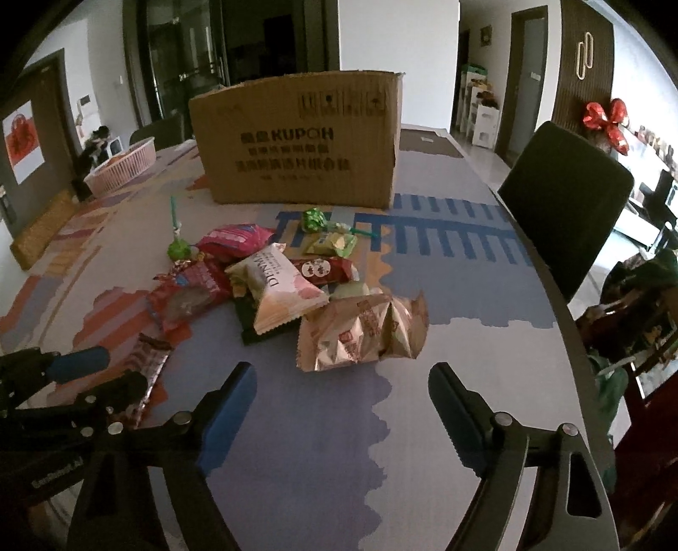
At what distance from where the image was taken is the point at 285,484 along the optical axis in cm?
11.5

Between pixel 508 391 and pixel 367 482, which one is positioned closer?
pixel 367 482

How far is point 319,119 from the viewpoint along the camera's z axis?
210 mm

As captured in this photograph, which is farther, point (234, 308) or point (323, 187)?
point (323, 187)

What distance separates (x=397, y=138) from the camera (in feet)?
0.73

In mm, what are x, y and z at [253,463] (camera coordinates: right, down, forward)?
(-52, 100, 122)

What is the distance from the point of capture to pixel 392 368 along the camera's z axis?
164 mm

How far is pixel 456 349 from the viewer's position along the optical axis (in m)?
0.17

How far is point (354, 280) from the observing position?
0.648 ft

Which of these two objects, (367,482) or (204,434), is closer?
(204,434)

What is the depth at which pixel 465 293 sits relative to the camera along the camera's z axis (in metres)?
0.20

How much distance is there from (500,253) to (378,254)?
13.2cm

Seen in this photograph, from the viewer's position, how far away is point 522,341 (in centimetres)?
16.9

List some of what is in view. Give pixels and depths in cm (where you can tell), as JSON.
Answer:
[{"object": "box", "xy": [301, 144], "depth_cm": 23.4}, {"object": "dark chair", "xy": [563, 199]}, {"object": "pink basket", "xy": [123, 165]}, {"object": "crumpled beige packet", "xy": [360, 335], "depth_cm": 14.2}]

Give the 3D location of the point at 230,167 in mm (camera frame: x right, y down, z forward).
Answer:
(-132, -147, 264)

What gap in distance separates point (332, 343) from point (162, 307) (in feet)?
0.51

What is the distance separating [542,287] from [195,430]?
0.28 meters

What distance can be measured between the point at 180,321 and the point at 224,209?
179mm
